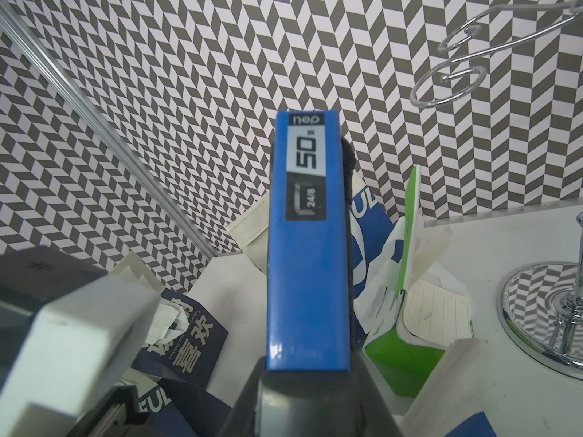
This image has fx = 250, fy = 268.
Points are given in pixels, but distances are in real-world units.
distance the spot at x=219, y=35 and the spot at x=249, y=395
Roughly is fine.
51cm

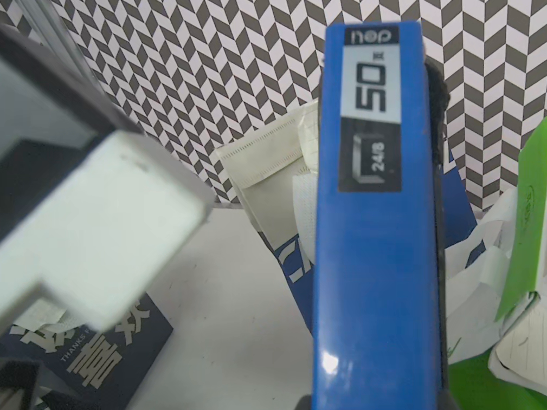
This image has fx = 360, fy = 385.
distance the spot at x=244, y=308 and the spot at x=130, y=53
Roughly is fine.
43cm

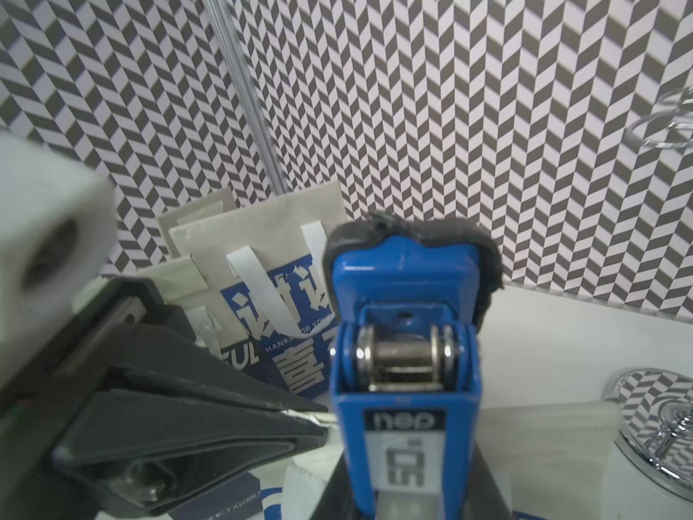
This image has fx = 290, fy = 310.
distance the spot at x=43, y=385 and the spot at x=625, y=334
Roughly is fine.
62cm

